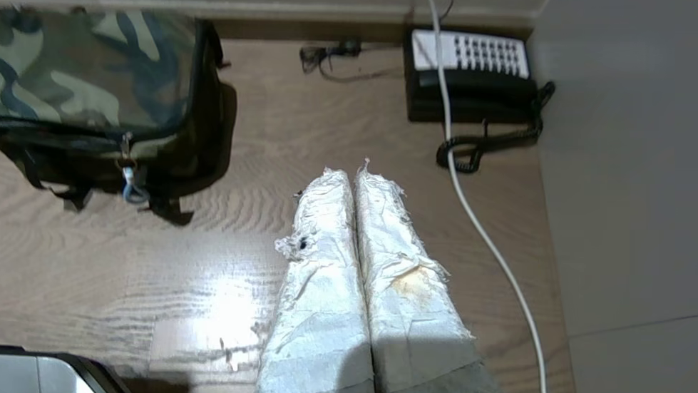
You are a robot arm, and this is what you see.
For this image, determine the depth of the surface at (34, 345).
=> 61.3 cm.
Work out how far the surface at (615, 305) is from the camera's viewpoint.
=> 58.7 cm.
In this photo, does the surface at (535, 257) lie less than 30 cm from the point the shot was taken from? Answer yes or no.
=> No.
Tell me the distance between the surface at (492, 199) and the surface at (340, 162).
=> 25.4 cm.
